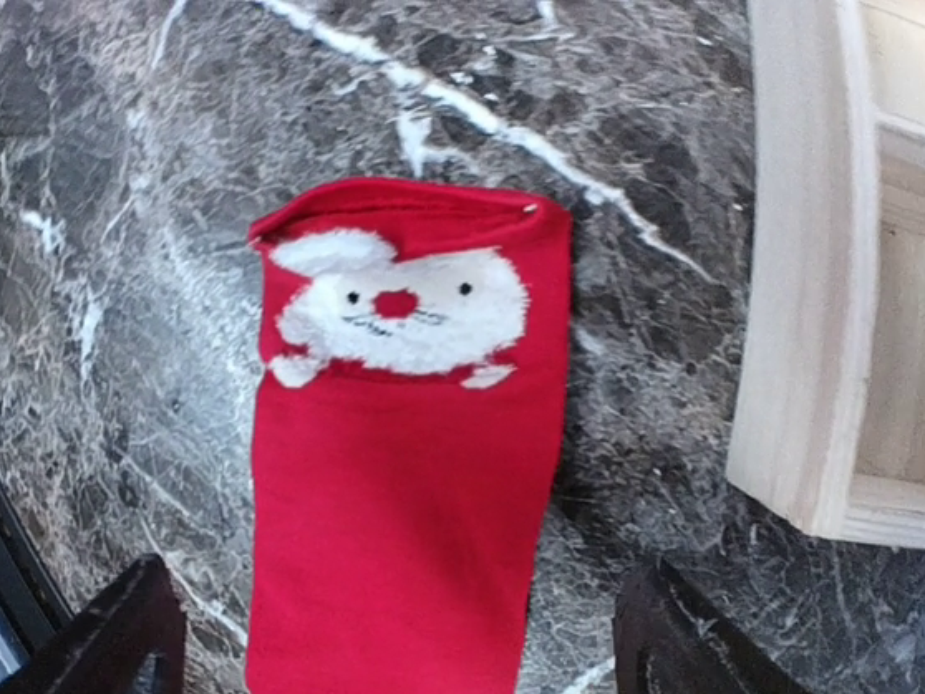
Distance from the end of the fingers to the wooden tray at [839, 416], please. Answer in cm. No need to be exact. Reply in plain English.
The Euclidean distance from the gripper fingertips to the wooden tray at [839, 416] is 8 cm.
